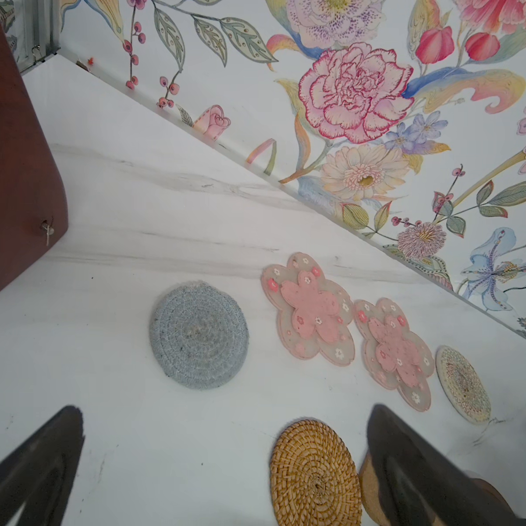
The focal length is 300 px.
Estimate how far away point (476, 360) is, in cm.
51.3
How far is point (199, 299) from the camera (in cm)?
32.7
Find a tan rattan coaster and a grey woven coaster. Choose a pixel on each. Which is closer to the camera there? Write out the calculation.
Tan rattan coaster: at (315, 492), depth ≈ 28.2 cm
Grey woven coaster: at (199, 325), depth ≈ 31.1 cm
Comparison: 28.2 < 31.1
Answer: tan rattan coaster
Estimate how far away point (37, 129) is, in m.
0.198
